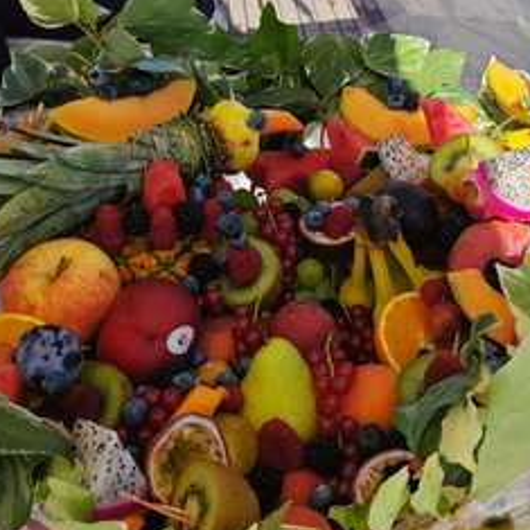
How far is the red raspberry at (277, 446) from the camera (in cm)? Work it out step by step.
Edges: (280, 419), (280, 472)
True size ≈ 4.3 cm
Apparent size = 472 - 419 = 53 px
Focal length ≈ 750 px
Depth = focal length * true size / apparent size = 750 * 4.3 / 53 = 60.8 cm
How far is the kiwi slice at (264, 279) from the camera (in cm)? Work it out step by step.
Edges: (251, 237), (251, 304)
True size ≈ 6.4 cm
Apparent size = 304 - 237 = 67 px
Depth = focal length * true size / apparent size = 750 * 6.4 / 67 = 71.6 cm
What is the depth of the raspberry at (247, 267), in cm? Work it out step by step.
Edges: (246, 246), (246, 285)
True size ≈ 3.7 cm
Apparent size = 285 - 246 = 39 px
Depth = focal length * true size / apparent size = 750 * 3.7 / 39 = 71.2 cm
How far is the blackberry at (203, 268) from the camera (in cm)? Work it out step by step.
Edges: (186, 270), (221, 270)
True size ≈ 3.3 cm
Apparent size = 221 - 186 = 35 px
Depth = focal length * true size / apparent size = 750 * 3.3 / 35 = 70.7 cm
